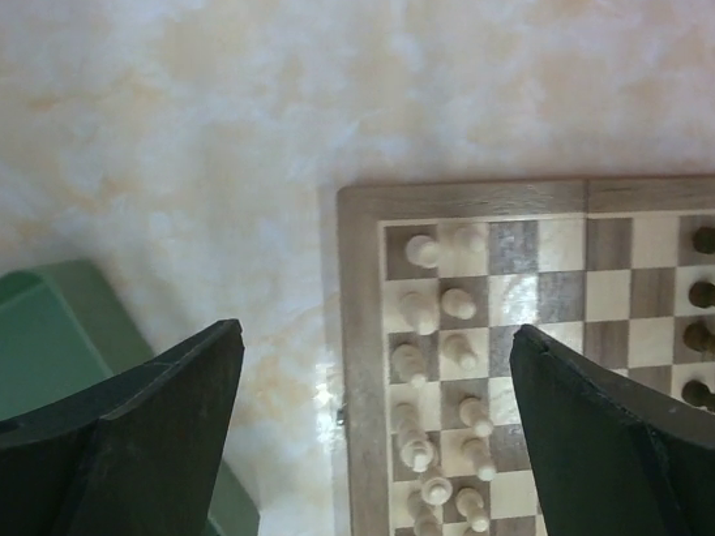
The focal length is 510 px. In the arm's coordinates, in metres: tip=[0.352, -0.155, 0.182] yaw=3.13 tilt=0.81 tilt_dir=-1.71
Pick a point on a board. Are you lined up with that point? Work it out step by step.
Board: pixel (593, 262)
Spot straight below the gripper: (343, 290)
Error right in the picture ≈ 0.147 m
Error up in the picture ≈ 0.015 m
Picture right, in the arm's axes = (cos(yaw), sin(yaw)) = (cos(3.13), sin(3.13)) = (-1.000, 0.012)
Picture up, in the arm's axes = (-sin(yaw), cos(yaw)) = (-0.012, -1.000)
Move = error right × picture right + error up × picture up = 0.147 × (-1.000, 0.012) + 0.015 × (-0.012, -1.000) = (-0.147, -0.013) m
New position = tip + move = (0.352, -0.155) + (-0.147, -0.013) = (0.205, -0.168) m
Distance to move = √((-0.147)² + (-0.013)²) = 0.148 m
Lined up (within 0.02 m)? 0.148 ≥ 0.02, so no
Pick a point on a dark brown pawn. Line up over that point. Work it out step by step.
Dark brown pawn: pixel (697, 338)
Spot straight below the gripper: (343, 290)
Error right in the picture ≈ 0.212 m
Error up in the picture ≈ -0.032 m
Picture right, in the arm's axes = (cos(yaw), sin(yaw)) = (cos(3.13), sin(3.13)) = (-1.000, 0.012)
Picture up, in the arm's axes = (-sin(yaw), cos(yaw)) = (-0.012, -1.000)
Move = error right × picture right + error up × picture up = 0.212 × (-1.000, 0.012) + (-0.032) × (-0.012, -1.000) = (-0.212, 0.035) m
New position = tip + move = (0.352, -0.155) + (-0.212, 0.035) = (0.140, -0.120) m
Distance to move = √((-0.212)² + 0.035²) = 0.215 m
Lined up before moving (within 0.02 m)? 0.215 ≥ 0.02, so no
